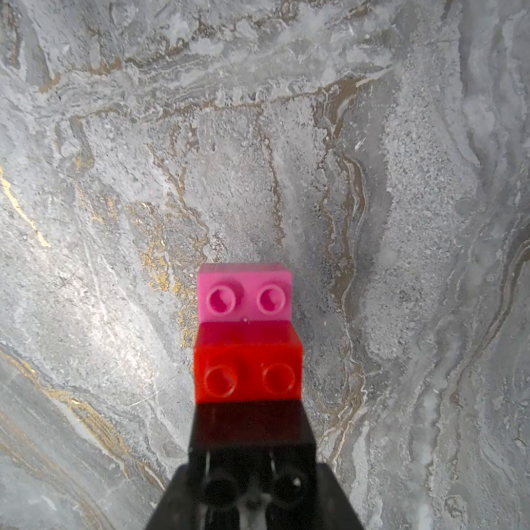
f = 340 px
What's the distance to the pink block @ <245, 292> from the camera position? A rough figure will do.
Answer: 4 inches
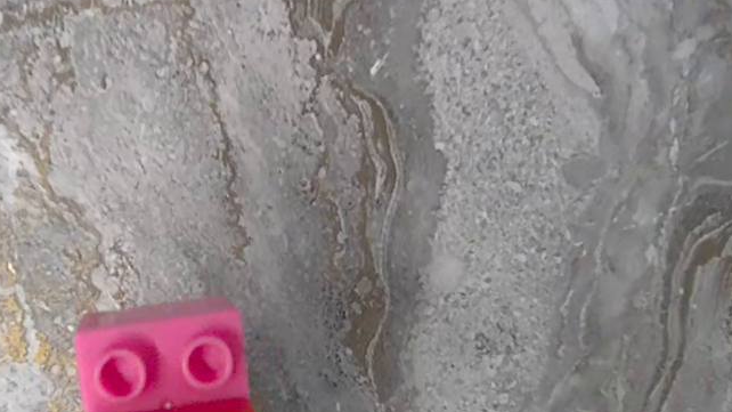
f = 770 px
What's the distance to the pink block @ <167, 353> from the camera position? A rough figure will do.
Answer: 6 inches
